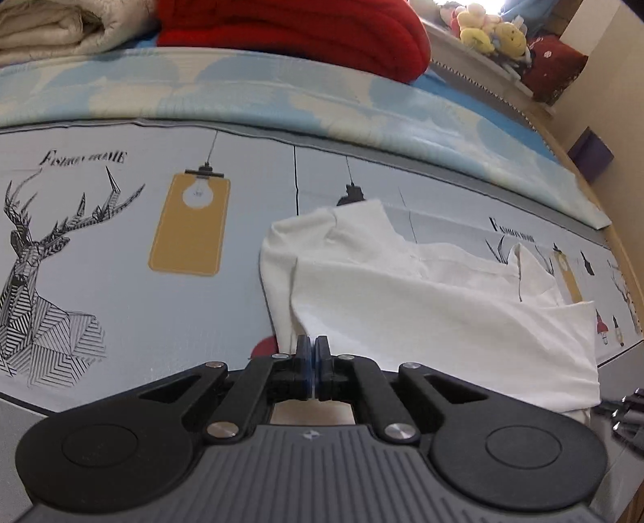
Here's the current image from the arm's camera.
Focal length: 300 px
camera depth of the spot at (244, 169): 0.301 meters
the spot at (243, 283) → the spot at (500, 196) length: 0.468 meters
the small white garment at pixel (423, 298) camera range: 0.225 meters
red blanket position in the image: (289, 30)
